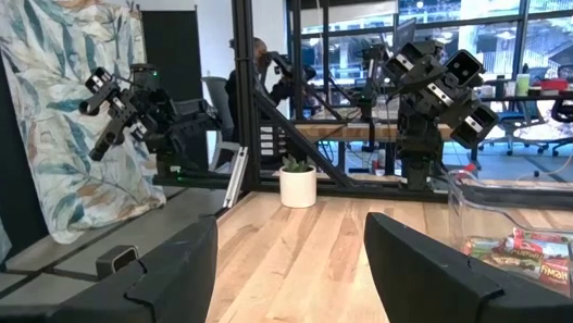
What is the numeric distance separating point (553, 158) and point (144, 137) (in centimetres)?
452.5

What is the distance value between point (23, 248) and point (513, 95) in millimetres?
4523

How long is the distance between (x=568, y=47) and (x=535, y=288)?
198.68 inches

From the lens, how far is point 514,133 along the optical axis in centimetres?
400.4

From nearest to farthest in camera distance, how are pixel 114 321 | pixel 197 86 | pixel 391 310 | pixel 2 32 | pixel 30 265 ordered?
pixel 114 321 → pixel 391 310 → pixel 2 32 → pixel 30 265 → pixel 197 86

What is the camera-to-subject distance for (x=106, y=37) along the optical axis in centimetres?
277.5

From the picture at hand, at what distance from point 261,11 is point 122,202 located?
7.740 feet

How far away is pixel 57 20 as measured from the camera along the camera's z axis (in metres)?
2.286

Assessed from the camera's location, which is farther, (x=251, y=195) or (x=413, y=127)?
(x=251, y=195)

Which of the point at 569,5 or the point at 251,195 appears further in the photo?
the point at 569,5

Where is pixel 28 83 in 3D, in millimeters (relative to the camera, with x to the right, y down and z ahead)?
(-1564, -476, 2060)

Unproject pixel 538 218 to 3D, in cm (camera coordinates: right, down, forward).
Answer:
(44.2, 10.0, 64.0)

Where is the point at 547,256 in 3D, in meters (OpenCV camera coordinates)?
(0.312, 0.114, 0.435)

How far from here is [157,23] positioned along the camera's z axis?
334.1 centimetres

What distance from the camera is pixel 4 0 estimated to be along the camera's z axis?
1905mm

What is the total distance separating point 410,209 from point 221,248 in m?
0.374

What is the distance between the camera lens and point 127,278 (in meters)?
0.065

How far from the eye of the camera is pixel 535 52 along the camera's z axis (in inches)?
159.55

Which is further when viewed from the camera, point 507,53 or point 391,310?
point 507,53

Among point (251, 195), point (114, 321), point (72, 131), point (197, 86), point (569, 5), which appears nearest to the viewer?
point (114, 321)

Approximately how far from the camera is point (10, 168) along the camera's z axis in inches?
77.07

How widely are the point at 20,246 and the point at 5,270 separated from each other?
152 millimetres

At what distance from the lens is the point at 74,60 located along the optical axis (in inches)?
96.03
